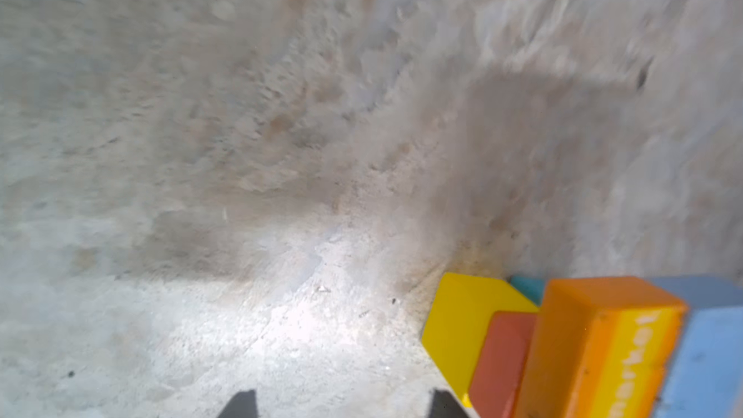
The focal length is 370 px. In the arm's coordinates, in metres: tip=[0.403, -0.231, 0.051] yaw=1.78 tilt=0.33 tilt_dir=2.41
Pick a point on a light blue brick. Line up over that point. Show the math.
Light blue brick: pixel (732, 317)
Going straight down, the gripper lands at: (307, 320)
Offset right in the image: about 0.093 m
Offset up in the image: about 0.024 m
Image right, in the arm's axes = (cos(yaw), sin(yaw)) = (cos(1.78), sin(1.78)) = (-0.208, 0.978)
Image up, in the arm's axes = (-sin(yaw), cos(yaw)) = (-0.978, -0.208)
Move = offset right * image right + offset up * image up = 0.093 * (-0.208, 0.978) + 0.024 * (-0.978, -0.208) = (-0.043, 0.086) m
Target = tip + move = (0.403, -0.231) + (-0.043, 0.086) = (0.360, -0.145) m
Length of the move = sqrt((-0.043)^2 + 0.086^2) = 0.096 m
Already lined up (within 0.02 m)? 0.096 >= 0.02, so no
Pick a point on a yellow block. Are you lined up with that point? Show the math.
Yellow block: pixel (468, 298)
Going straight down, the gripper lands at: (307, 320)
Offset right in the image: about 0.053 m
Offset up in the image: about 0.009 m
Image right, in the arm's axes = (cos(yaw), sin(yaw)) = (cos(1.78), sin(1.78)) = (-0.208, 0.978)
Image up, in the arm's axes = (-sin(yaw), cos(yaw)) = (-0.978, -0.208)
Move = offset right * image right + offset up * image up = 0.053 * (-0.208, 0.978) + 0.009 * (-0.978, -0.208) = (-0.020, 0.050) m
Target = tip + move = (0.403, -0.231) + (-0.020, 0.050) = (0.383, -0.181) m
Length of the move = sqrt((-0.020)^2 + 0.050^2) = 0.054 m
Lined up (within 0.02 m)? 0.054 >= 0.02, so no
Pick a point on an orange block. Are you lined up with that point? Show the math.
Orange block: pixel (606, 337)
Going straight down, the gripper lands at: (307, 320)
Offset right in the image: about 0.055 m
Offset up in the image: about 0.024 m (measured in the arm's xy plane; from this camera angle, the point appears below the landing spot)
Image right, in the arm's axes = (cos(yaw), sin(yaw)) = (cos(1.78), sin(1.78)) = (-0.208, 0.978)
Image up, in the arm's axes = (-sin(yaw), cos(yaw)) = (-0.978, -0.208)
Move = offset right * image right + offset up * image up = 0.055 * (-0.208, 0.978) + 0.024 * (-0.978, -0.208) = (-0.035, 0.049) m
Target = tip + move = (0.403, -0.231) + (-0.035, 0.049) = (0.368, -0.182) m
Length of the move = sqrt((-0.035)^2 + 0.049^2) = 0.060 m
Lined up (within 0.02 m)? 0.060 >= 0.02, so no
